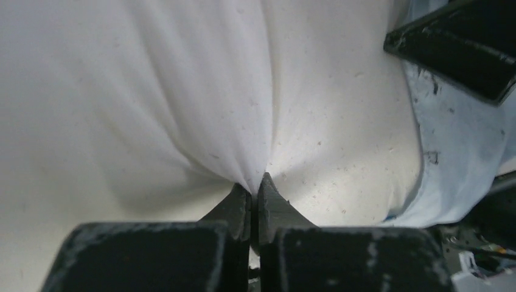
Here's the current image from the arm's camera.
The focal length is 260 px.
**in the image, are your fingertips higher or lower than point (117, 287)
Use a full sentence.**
In the image, the fingertips appear higher than point (117, 287).

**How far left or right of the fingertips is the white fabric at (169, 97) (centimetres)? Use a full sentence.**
The side offset from the fingertips to the white fabric at (169, 97) works out to 4.7 centimeters to the left.

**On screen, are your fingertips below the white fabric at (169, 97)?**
Yes.

